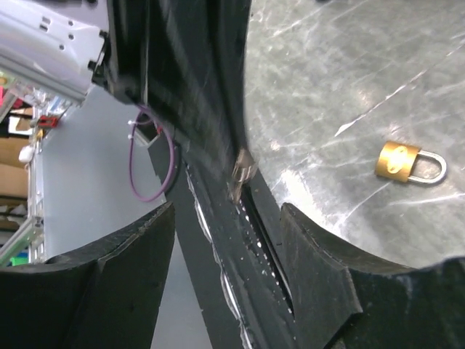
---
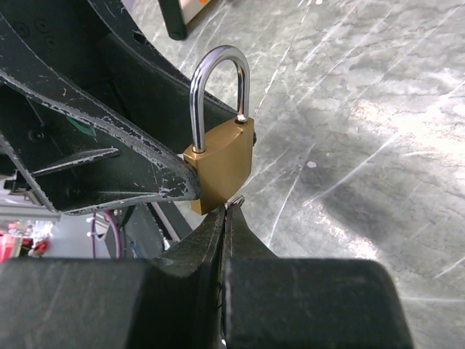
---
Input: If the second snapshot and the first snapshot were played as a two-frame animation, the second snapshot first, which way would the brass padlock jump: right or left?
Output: Right.
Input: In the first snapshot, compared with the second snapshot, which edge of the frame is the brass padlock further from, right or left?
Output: Left.
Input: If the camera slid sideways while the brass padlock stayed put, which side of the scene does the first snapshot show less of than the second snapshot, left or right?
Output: Right.
